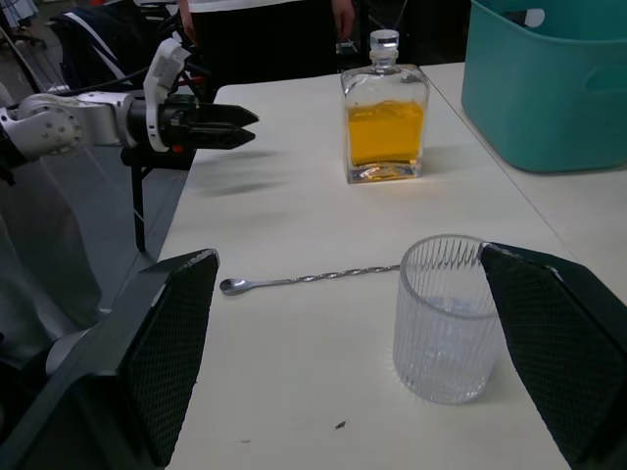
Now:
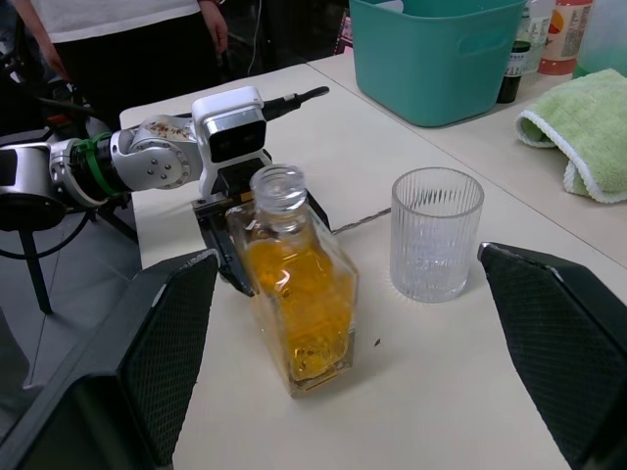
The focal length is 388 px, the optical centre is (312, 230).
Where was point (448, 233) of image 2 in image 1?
[453, 332]
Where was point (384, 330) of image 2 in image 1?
[358, 414]
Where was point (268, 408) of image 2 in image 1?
[194, 454]
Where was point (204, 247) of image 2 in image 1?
[221, 248]
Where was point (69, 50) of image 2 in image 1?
[201, 20]
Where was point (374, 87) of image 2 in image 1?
[477, 109]
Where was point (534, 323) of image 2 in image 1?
on the gripper
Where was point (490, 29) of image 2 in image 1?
out of view
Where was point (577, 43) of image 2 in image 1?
out of view
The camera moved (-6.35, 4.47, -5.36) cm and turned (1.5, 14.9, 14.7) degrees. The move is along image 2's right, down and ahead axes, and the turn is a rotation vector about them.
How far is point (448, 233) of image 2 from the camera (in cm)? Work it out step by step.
In image 1: (453, 332)
Lens distortion: small
Without the rotation = (453, 332) rotated by (-1.5, -14.9, -14.7) degrees = (369, 311)
Shift in x = 369 - 448 = -79 px
Pixels from centre = 369 - 312 = 57 px
Depth = (focal length * move right - pixels from centre * move ahead) / shift = (388 * (-6.35) - 57 * (-5.36)) / (-79) = (-2463.8 - (-305.52)) / (-79) = -2158.28 / (-79) = 27.3 cm
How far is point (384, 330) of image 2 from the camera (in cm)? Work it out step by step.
In image 1: (358, 414)
Lens distortion: small
Without the rotation = (358, 414) rotated by (-1.5, -14.9, -14.7) degrees = (304, 419)
Shift in y = 419 - 330 = 89 px
Pixels from centre = 419 - 230 = 189 px
Depth = (focal length * move down - pixels from centre * move ahead) / shift = (388 * 4.47 - 189 * (-5.36)) / 89 = (1734.36 - (-1013.04)) / 89 = 2747.4 / 89 = 30.9 cm
